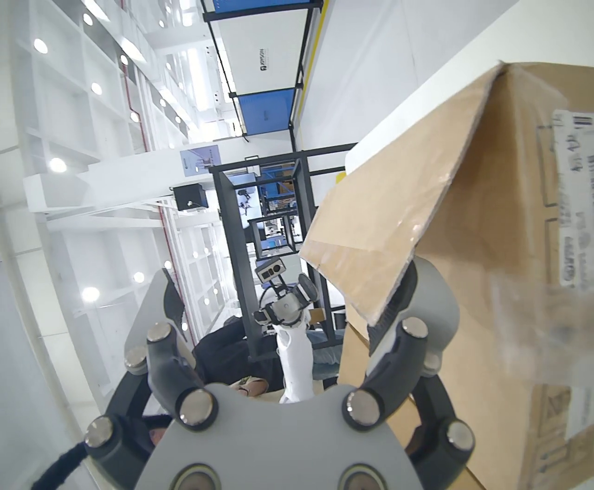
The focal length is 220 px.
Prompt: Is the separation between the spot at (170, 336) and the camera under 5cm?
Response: no

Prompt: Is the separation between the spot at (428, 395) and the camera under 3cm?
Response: no

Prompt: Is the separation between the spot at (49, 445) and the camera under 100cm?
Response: no

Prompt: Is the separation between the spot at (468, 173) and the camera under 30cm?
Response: yes

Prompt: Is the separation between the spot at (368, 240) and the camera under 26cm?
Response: yes

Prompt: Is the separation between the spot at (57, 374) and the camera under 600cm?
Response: yes

